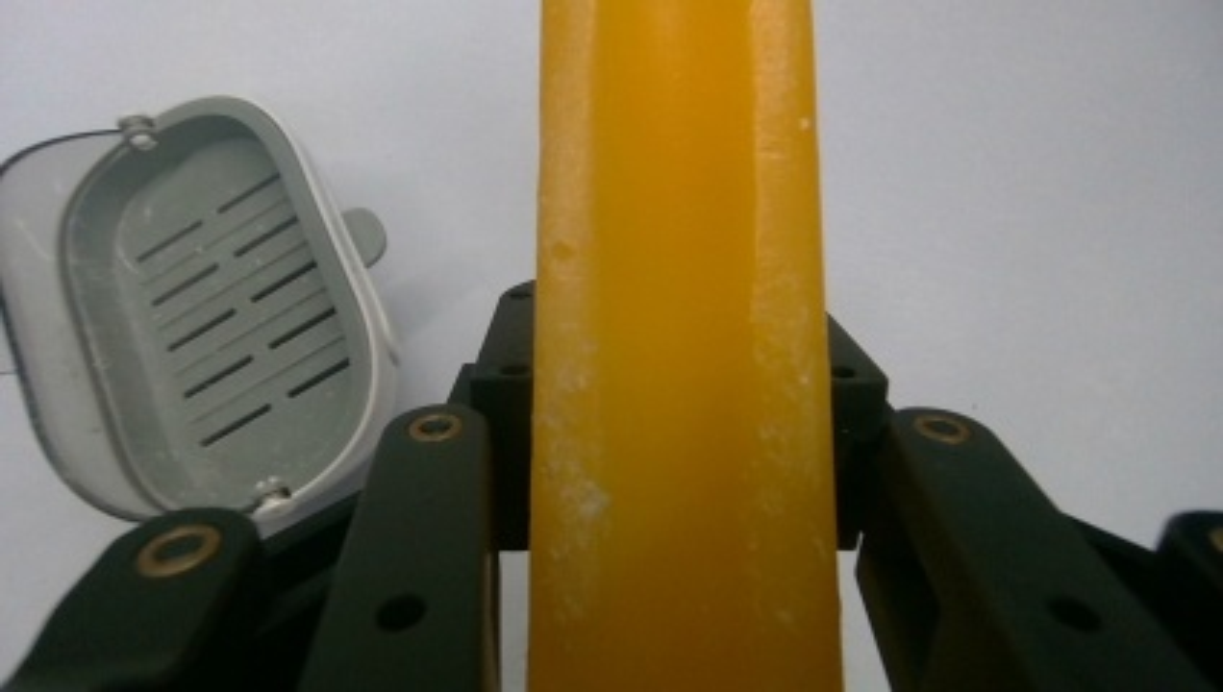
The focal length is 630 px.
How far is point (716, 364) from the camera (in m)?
0.073
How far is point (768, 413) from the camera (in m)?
0.072
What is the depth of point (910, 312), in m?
0.245
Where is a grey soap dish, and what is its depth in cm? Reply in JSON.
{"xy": [200, 335], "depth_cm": 19.1}
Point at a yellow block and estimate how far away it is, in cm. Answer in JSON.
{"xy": [685, 537], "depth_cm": 7.0}
